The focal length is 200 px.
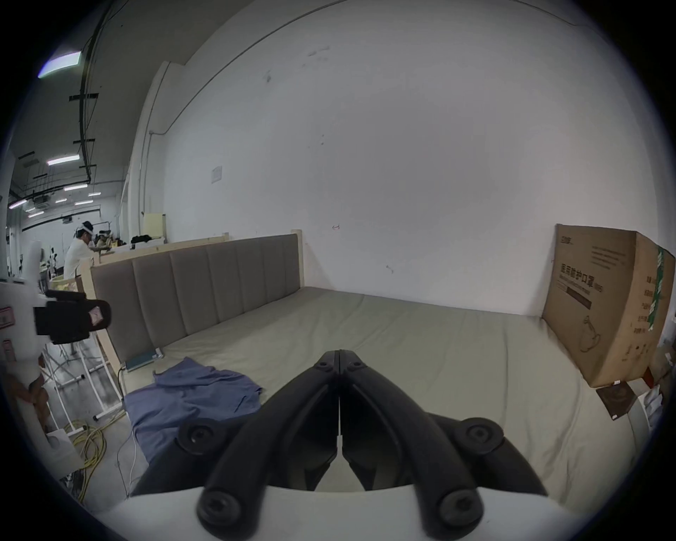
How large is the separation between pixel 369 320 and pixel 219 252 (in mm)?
711

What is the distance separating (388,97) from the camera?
0.820 m

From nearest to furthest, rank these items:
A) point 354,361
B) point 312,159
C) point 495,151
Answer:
point 354,361 < point 495,151 < point 312,159

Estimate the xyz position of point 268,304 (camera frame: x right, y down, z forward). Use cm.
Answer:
(-37.3, 17.7, 101.4)

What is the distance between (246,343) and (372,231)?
0.820 m

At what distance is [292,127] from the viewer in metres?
1.144

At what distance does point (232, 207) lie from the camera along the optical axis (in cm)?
158.4

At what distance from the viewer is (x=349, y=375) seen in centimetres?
8.1

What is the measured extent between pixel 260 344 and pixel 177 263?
1.443ft

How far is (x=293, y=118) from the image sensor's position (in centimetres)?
112.4

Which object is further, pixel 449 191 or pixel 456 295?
pixel 456 295

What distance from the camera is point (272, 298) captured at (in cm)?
107.8

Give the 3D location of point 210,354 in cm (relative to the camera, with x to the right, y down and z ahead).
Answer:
(-43.6, 28.4, 55.4)

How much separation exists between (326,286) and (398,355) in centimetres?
77.7

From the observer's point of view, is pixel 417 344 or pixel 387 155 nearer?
pixel 417 344

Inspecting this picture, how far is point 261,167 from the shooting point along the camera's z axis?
1338 mm

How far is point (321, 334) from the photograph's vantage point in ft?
2.374

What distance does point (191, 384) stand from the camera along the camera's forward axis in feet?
1.290

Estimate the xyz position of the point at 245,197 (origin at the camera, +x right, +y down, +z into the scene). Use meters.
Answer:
(-0.771, -0.614, 1.481)

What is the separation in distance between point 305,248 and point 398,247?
1.972 ft

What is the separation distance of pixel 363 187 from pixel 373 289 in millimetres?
578

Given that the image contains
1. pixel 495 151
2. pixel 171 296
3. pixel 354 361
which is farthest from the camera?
pixel 495 151
